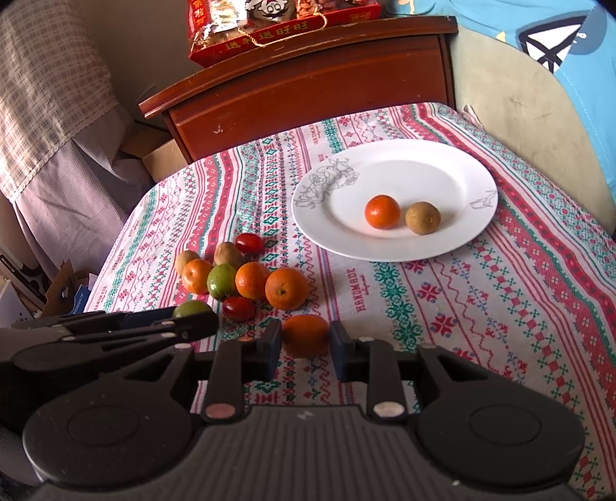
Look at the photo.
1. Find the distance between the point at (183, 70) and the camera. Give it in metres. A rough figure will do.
It's roughly 0.63 m from the lens.
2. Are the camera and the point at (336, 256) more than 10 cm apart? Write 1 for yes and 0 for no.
1
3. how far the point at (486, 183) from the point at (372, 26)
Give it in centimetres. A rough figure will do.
26 cm or so.
